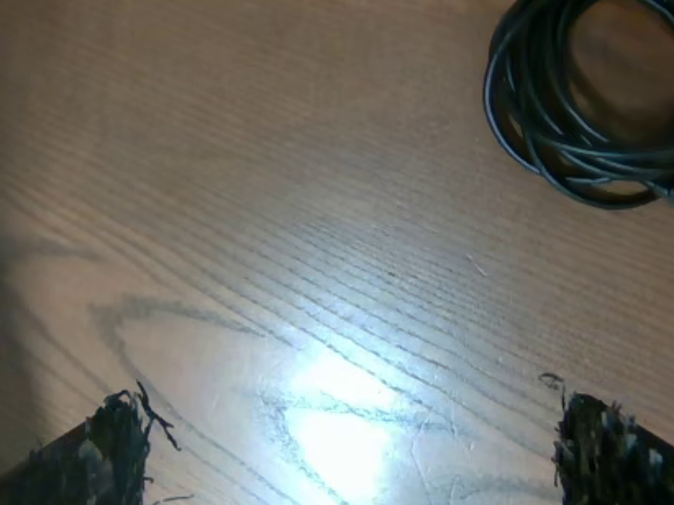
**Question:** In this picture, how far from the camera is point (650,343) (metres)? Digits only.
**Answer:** 0.230

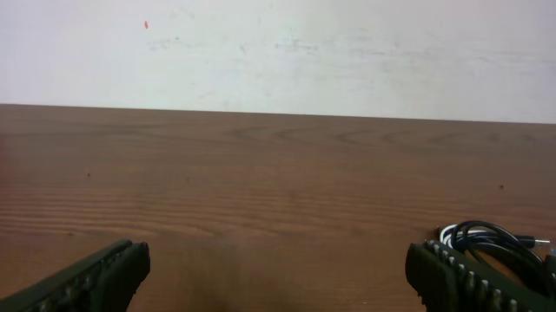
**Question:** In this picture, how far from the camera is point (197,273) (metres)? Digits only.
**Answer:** 0.272

